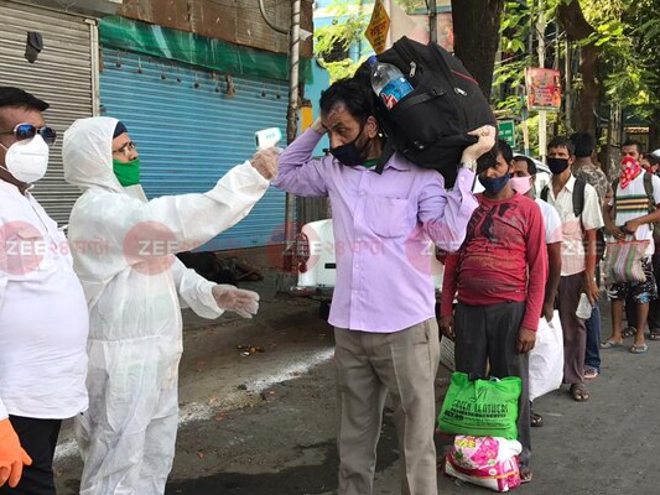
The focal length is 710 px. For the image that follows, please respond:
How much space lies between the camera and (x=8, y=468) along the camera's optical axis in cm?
210

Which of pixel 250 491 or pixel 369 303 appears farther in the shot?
pixel 250 491

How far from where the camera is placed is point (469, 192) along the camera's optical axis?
2.66 meters

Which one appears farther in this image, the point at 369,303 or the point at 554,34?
the point at 554,34

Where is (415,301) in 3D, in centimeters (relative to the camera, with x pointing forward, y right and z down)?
(285, 34, 22)

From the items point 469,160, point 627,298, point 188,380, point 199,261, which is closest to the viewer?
point 469,160

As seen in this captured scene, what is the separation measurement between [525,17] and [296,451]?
12.3m

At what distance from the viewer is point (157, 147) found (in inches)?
379

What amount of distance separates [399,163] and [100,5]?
6.56 m

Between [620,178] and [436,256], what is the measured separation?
265 cm

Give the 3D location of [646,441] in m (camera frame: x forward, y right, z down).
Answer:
(4.39, 1.98, 1.21)

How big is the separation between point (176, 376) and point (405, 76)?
58.7 inches

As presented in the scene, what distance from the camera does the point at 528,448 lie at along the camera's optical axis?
3902mm

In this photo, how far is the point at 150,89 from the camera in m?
9.46

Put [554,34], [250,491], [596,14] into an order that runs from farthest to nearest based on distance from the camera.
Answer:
[554,34] → [596,14] → [250,491]

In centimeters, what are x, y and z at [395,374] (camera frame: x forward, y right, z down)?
(284, 26, 51)

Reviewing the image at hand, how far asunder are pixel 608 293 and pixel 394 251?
4899 millimetres

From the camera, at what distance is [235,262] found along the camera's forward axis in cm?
991

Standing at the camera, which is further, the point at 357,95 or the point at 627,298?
the point at 627,298

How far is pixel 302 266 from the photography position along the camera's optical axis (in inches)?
277

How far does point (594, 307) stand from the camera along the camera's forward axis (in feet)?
18.4

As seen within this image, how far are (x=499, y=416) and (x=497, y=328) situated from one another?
1.57ft

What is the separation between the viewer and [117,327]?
2.62m
